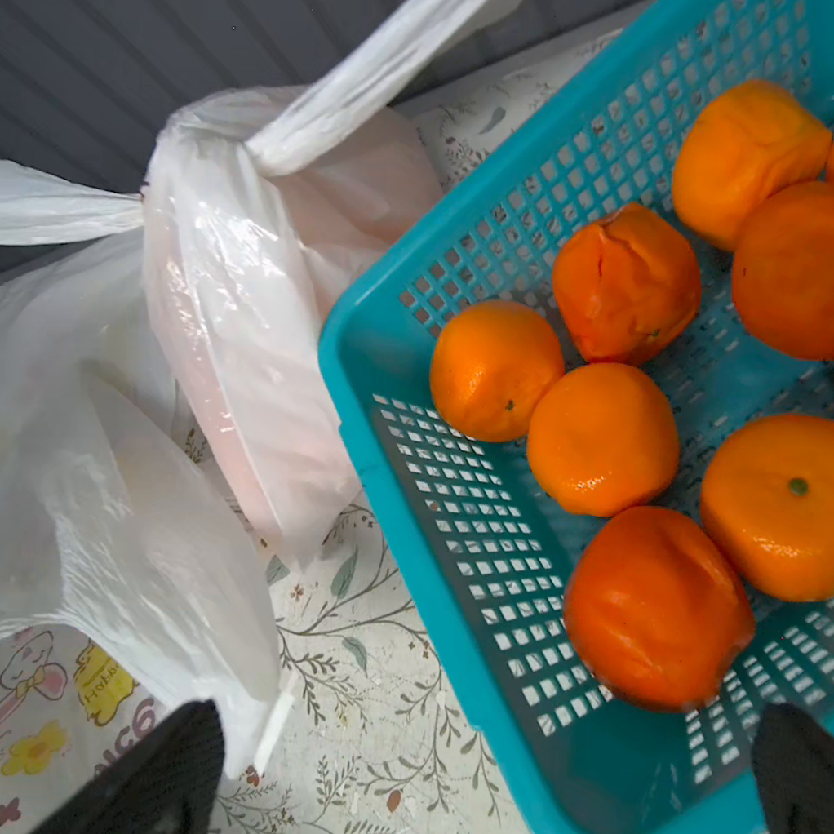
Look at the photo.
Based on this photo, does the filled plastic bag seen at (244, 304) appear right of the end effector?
no
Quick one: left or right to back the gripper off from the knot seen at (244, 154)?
right
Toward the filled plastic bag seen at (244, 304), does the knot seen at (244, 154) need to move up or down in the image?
down
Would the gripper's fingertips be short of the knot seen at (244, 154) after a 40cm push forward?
no
